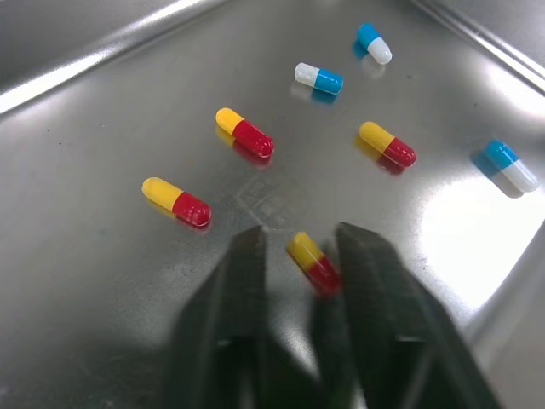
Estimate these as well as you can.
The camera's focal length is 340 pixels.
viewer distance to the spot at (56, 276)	9.5 cm.
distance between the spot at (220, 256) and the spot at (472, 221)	8.8 cm.
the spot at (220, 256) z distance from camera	10.3 cm.
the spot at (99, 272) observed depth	9.7 cm.
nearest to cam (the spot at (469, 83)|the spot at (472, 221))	The spot at (472, 221).
